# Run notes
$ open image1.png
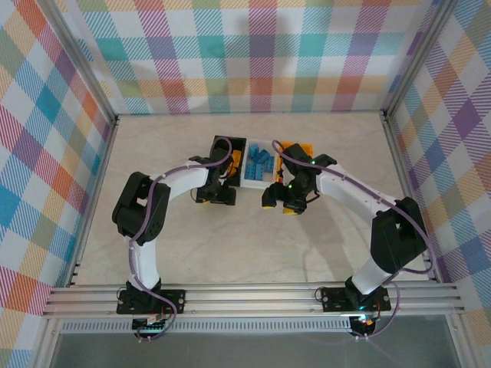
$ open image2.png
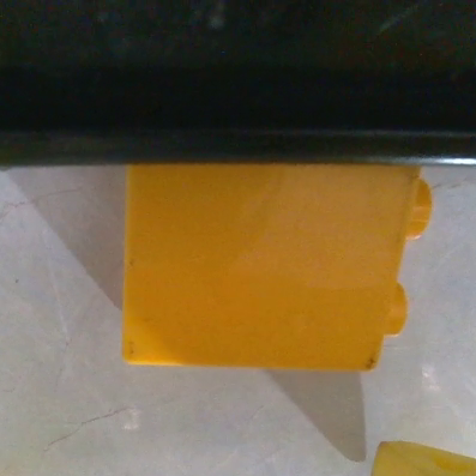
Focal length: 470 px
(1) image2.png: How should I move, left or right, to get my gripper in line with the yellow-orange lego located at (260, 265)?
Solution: right
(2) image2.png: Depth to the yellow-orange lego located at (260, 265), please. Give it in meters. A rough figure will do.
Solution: approx. 0.06 metres
